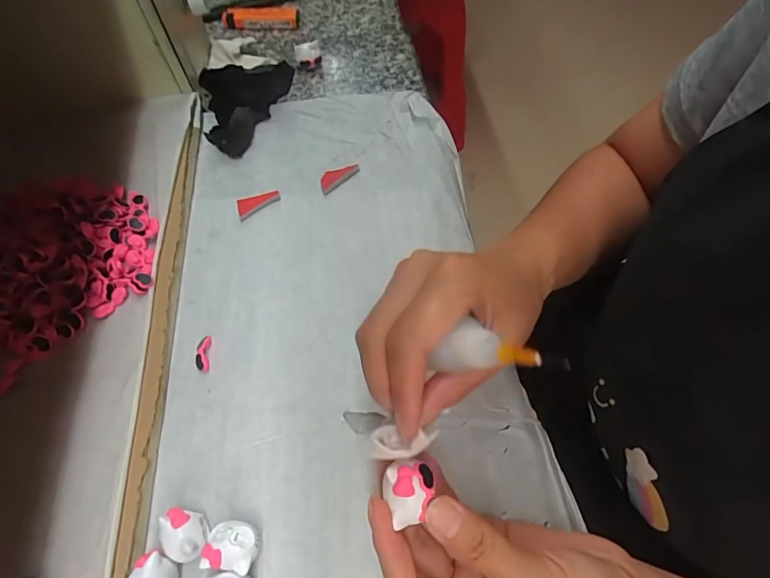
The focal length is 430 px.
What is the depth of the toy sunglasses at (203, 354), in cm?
27.0
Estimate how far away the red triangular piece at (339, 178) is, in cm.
34.6
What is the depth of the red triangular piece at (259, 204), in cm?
33.2
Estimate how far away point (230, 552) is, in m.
0.206
